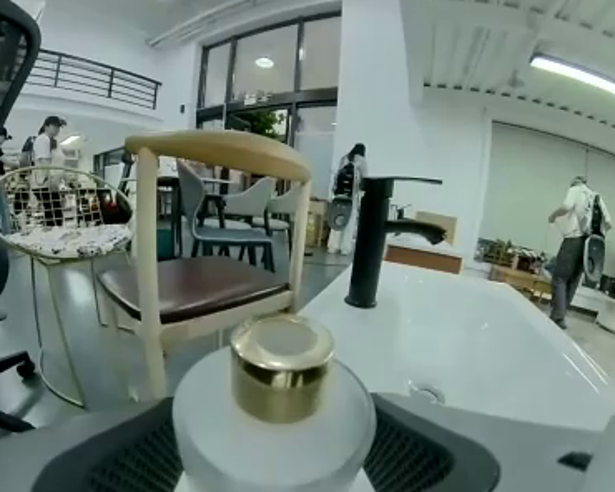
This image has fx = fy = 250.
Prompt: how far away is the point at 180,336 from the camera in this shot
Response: approximately 0.347 meters

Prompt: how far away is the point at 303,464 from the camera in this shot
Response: approximately 0.050 meters

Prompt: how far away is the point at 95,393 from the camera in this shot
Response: approximately 0.556 meters

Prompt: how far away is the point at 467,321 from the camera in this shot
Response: approximately 0.364 meters

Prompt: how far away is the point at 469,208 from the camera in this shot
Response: approximately 3.531 meters

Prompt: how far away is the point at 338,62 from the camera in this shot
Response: approximately 3.999 meters

